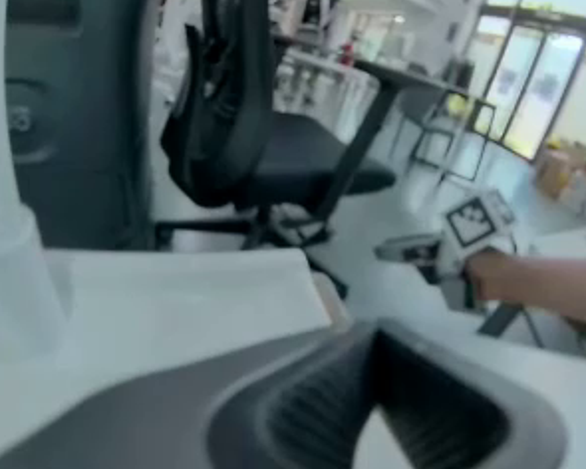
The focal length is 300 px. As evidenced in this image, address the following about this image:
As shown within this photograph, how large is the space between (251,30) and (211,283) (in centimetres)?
40.3

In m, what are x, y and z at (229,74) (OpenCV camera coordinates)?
(-0.137, -0.304, 0.541)

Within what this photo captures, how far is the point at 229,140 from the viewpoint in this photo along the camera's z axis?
1.834 ft

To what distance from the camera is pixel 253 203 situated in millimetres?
635

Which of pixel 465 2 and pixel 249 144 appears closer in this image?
pixel 249 144

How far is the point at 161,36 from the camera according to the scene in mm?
1893

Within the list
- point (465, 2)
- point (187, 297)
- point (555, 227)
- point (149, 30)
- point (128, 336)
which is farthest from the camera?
point (465, 2)

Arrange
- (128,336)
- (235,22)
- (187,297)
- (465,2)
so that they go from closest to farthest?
(128,336) → (187,297) → (235,22) → (465,2)

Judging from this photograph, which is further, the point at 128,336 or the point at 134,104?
the point at 134,104

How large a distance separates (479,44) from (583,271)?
591.6 centimetres

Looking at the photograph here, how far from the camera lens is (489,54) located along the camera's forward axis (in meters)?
3.857

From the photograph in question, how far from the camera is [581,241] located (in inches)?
24.19

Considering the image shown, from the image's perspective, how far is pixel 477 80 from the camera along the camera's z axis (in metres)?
4.179

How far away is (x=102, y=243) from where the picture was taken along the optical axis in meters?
0.575

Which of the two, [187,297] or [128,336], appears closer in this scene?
[128,336]

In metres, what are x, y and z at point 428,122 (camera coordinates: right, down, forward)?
(0.975, -0.817, 1.923)

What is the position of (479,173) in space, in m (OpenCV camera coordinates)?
(1.982, -0.605, 2.729)

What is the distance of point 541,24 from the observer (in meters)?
2.872

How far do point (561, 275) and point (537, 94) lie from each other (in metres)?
5.045

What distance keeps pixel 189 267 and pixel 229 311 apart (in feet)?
0.191

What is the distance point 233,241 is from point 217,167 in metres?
0.553

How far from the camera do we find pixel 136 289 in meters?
0.294

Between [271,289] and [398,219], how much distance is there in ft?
4.838
